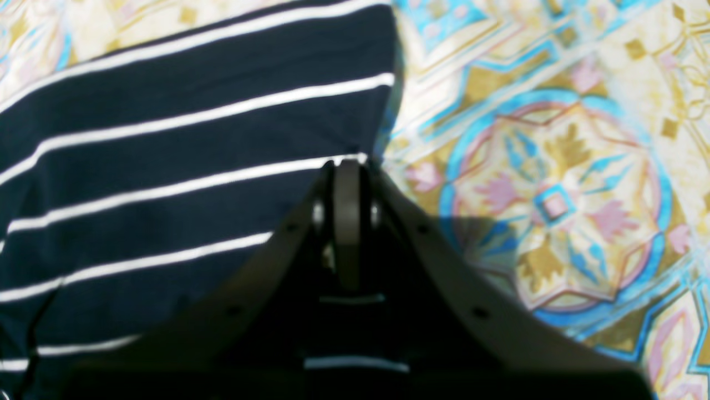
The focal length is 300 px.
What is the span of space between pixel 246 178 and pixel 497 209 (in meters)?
0.10

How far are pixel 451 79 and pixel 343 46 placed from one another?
42mm

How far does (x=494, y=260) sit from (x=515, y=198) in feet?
0.08

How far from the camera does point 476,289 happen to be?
63mm

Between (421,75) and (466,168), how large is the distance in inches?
1.52

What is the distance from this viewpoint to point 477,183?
114 millimetres

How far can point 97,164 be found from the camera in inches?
4.64

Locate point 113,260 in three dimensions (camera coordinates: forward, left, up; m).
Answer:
(0.118, 0.094, -0.023)

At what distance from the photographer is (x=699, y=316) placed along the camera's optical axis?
0.11 meters

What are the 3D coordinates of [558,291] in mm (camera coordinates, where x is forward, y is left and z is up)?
(113, -76, -34)

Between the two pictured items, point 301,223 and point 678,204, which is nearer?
point 301,223

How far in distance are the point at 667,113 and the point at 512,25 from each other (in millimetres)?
65

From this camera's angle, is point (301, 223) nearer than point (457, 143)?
Yes

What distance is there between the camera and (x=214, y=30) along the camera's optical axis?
0.12 metres

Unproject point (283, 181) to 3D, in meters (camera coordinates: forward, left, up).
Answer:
(0.111, 0.026, 0.007)

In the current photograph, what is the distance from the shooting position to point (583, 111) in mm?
111

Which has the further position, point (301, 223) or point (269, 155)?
point (269, 155)

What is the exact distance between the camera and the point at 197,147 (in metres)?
0.12

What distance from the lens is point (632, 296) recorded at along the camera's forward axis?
0.368 feet

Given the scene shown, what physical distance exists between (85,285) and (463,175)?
0.15 m

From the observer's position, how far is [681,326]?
0.366 feet
